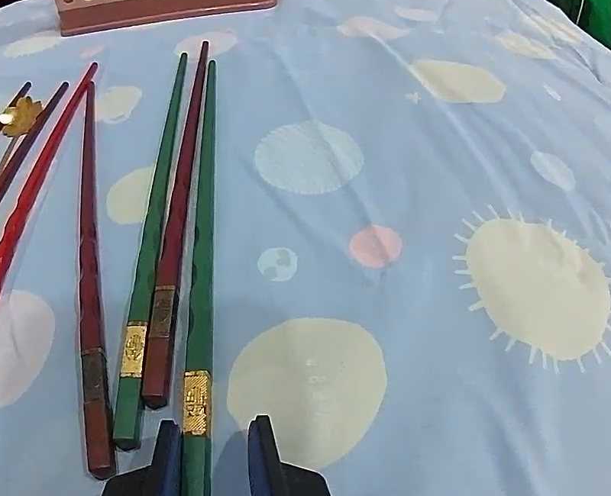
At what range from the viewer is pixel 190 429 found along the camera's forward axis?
118mm

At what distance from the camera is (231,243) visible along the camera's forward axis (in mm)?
167

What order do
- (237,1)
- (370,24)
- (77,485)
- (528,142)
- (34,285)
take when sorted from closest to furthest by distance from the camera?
(77,485) < (34,285) < (528,142) < (370,24) < (237,1)

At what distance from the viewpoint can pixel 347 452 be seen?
11.7 cm

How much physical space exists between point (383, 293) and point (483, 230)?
2.06 inches

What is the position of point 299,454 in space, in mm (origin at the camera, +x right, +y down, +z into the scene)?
(0, 54, 117)

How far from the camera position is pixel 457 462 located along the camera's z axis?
11.5 centimetres

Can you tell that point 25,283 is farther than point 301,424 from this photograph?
Yes

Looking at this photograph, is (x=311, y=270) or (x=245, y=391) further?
(x=311, y=270)

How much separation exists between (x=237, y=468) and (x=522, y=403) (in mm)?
86

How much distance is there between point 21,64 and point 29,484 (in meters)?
0.323

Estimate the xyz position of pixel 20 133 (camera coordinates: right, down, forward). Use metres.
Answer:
(-0.157, -0.072, 0.229)

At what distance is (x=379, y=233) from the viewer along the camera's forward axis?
0.559 feet

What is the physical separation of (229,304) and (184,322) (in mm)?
16

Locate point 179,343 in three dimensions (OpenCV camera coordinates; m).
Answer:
(-0.039, 0.029, 0.139)

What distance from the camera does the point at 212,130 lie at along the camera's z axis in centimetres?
21.3

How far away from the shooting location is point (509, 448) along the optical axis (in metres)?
0.117

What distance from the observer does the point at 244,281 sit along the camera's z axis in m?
0.156

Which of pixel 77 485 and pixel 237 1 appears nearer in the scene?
pixel 77 485

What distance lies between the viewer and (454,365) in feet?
0.442

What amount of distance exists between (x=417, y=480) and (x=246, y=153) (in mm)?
146

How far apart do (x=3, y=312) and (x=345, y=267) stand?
125mm

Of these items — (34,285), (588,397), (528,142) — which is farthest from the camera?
(528,142)
